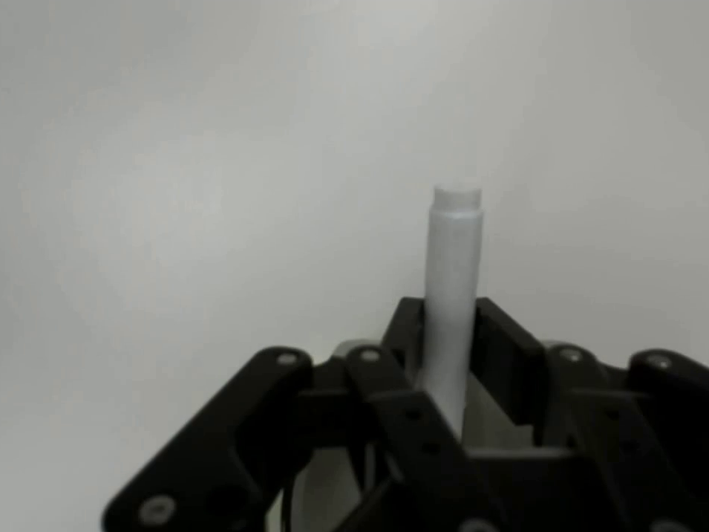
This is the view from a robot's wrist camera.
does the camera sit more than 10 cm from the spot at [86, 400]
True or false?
True
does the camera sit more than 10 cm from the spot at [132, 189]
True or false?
True
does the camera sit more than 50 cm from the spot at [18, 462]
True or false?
False
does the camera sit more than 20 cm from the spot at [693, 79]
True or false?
True
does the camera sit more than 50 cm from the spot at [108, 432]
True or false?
False
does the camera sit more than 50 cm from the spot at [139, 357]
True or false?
False
